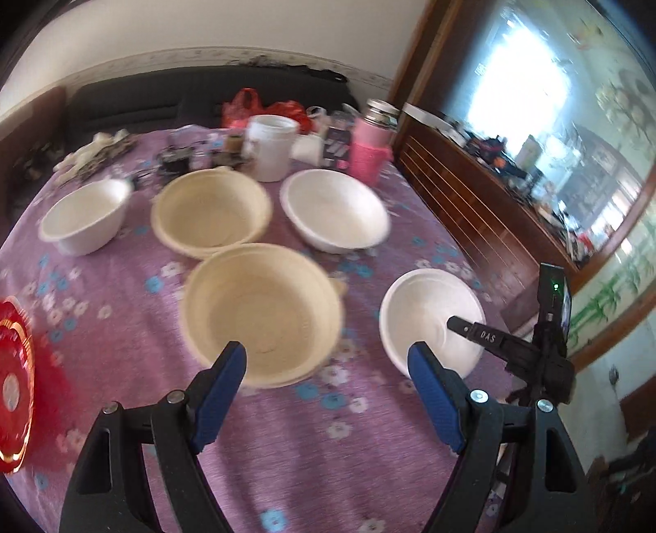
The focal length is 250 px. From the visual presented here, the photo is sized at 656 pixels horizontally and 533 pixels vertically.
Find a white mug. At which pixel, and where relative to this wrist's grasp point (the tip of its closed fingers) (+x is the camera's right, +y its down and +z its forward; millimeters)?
(270, 148), offset (-94, -245, 238)

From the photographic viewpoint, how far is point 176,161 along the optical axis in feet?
1.03

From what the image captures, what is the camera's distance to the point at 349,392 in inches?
8.97

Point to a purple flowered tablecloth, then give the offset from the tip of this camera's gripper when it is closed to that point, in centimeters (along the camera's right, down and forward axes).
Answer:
[122, 328], offset (-20.9, 1.8, 6.0)

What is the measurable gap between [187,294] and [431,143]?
125.5 centimetres

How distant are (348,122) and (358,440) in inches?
49.21

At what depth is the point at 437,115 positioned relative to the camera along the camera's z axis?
45.98 inches

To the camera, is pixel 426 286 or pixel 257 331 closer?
pixel 257 331

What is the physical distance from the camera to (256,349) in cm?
23.0

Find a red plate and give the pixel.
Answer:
(14,381)

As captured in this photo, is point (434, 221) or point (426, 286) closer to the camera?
point (426, 286)

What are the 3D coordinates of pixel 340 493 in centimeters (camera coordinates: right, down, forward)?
(1.1, 18.8, 15.8)

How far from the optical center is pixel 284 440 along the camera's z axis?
0.594 ft

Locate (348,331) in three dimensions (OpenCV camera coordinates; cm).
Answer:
(2.3, 6.0, 27.4)

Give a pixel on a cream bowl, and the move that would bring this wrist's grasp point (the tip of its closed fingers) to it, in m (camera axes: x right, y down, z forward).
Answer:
(262, 311), offset (-0.069, 0.002, 0.128)

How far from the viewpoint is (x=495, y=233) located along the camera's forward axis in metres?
0.81

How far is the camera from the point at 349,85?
1.37 metres

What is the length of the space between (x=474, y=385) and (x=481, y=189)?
0.86 m

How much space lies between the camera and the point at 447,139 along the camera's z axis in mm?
958

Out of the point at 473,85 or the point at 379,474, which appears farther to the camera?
the point at 473,85

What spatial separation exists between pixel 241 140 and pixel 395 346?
35.0 centimetres
